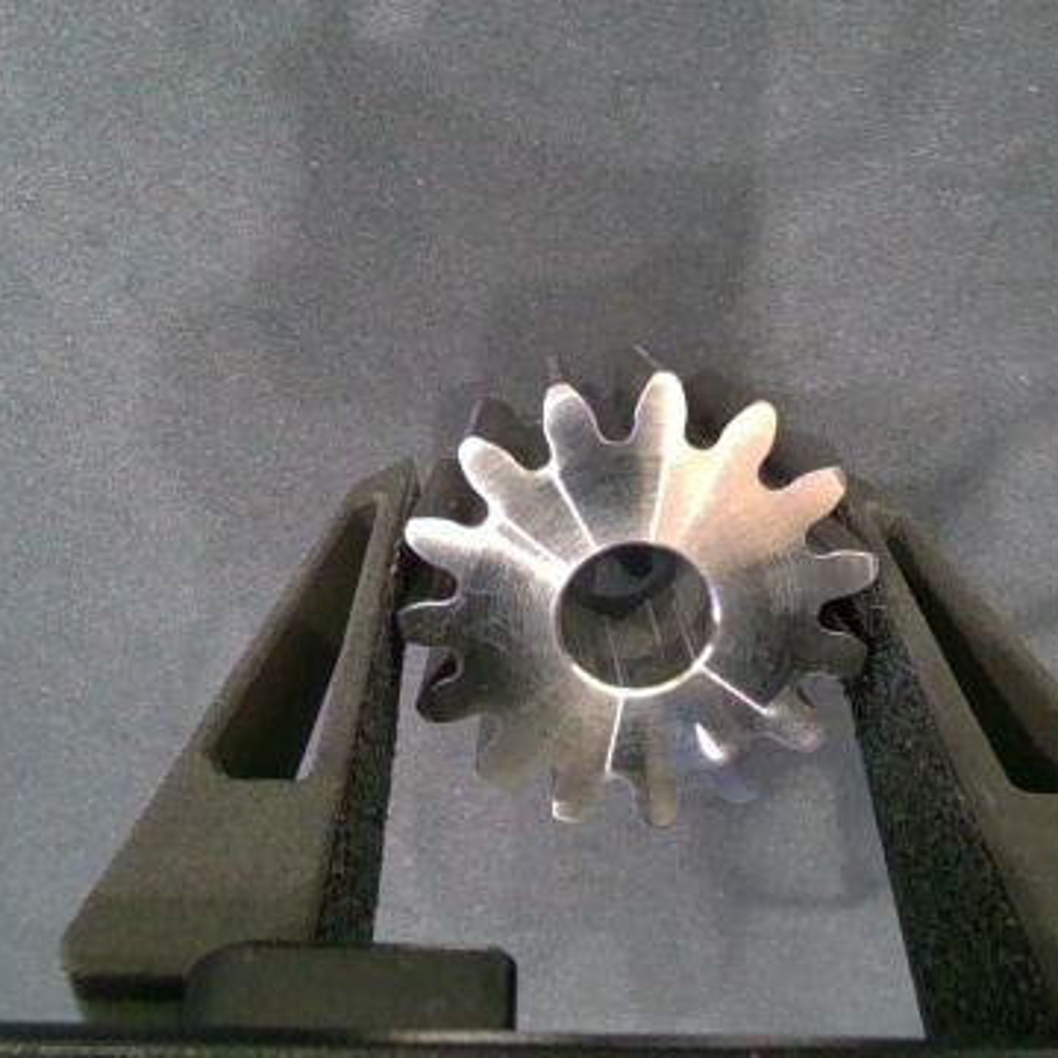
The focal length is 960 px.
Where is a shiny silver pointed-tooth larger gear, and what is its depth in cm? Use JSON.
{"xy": [636, 636], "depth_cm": 11.8}
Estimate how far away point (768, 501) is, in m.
0.101
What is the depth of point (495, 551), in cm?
10.2
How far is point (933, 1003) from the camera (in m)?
0.085
